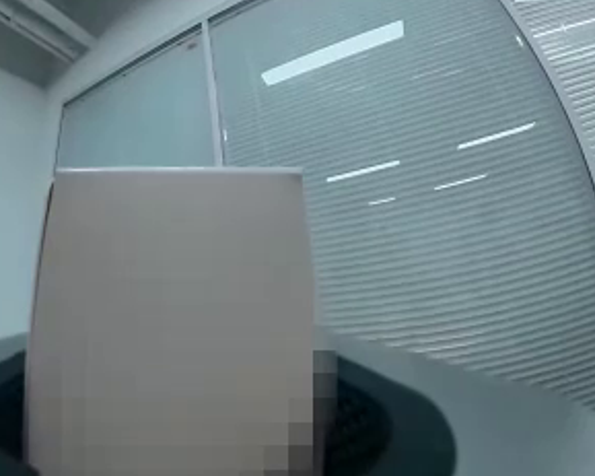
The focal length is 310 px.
In terms of distance to the camera, which is greater: the folder at <171, 423> or pixel <256, 73>?
Answer:
It's pixel <256, 73>.
What distance is pixel <256, 17> from the camera at in inches?
Answer:
43.8 inches or so.
Could you estimate how far pixel <145, 151> is from the camera in inches?
Answer:
46.9 inches, roughly.
the depth at pixel <89, 291> in inches?
Answer:
Looks like 2.2 inches.
Estimate depth: pixel <309, 15>. (in inches)
Answer:
Roughly 41.3 inches.
What's the depth to pixel <5, 17> in inches?
Answer:
Close to 36.6 inches.
need distance pixel <309, 15> to the folder at <171, 423>
(in inches)
Answer:
My estimate is 52.2 inches.
In this picture, how far from the camera is pixel <348, 31> in inches?
Answer:
Roughly 39.5 inches from the viewpoint.
